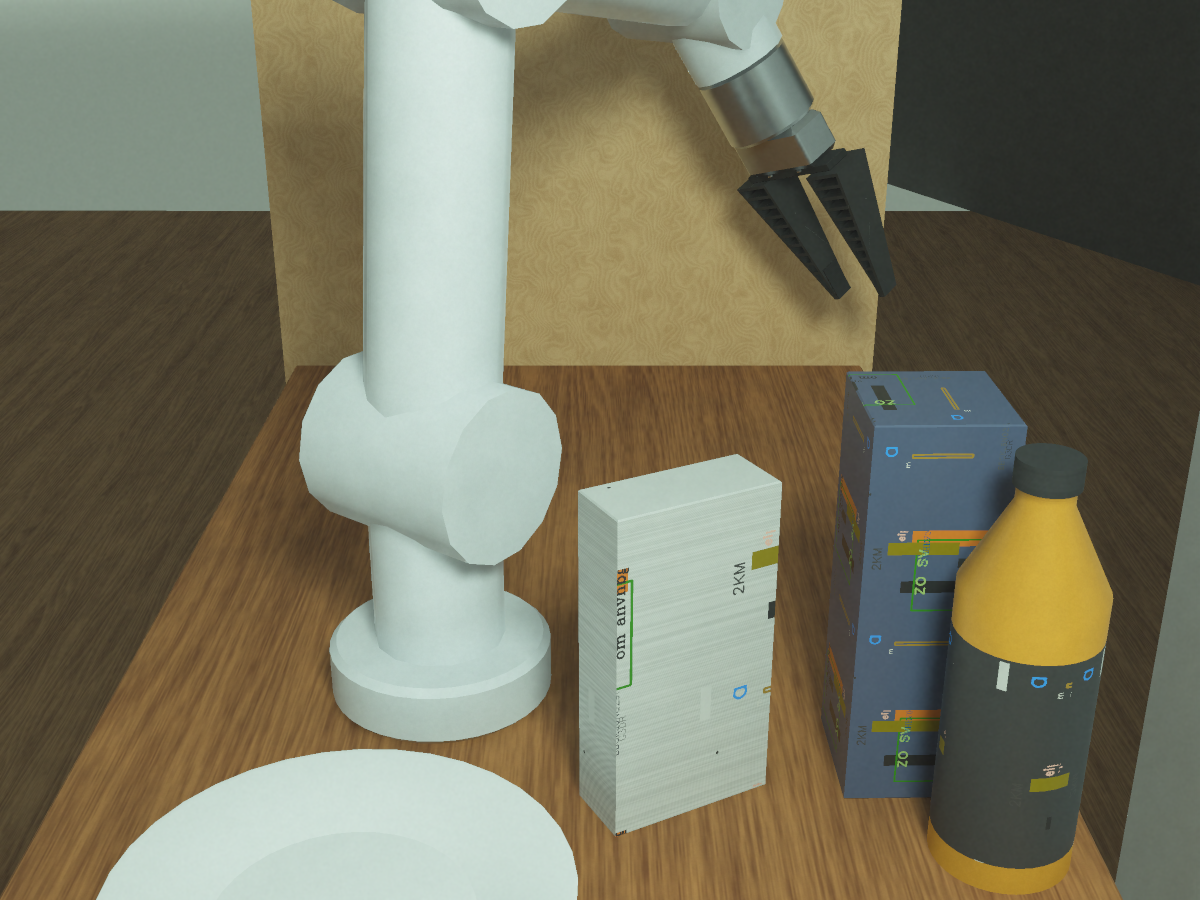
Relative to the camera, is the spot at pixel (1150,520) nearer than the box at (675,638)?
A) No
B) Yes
A
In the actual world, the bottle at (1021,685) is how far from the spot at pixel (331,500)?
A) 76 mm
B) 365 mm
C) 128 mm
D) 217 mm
B
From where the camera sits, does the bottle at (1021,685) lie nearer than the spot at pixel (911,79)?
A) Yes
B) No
A
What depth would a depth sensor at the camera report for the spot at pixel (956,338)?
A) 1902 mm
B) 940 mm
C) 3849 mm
C
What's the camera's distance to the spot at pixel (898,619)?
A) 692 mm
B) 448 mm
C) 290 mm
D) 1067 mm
A
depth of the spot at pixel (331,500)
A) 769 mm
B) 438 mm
A
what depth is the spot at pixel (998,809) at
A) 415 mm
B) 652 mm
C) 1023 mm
B
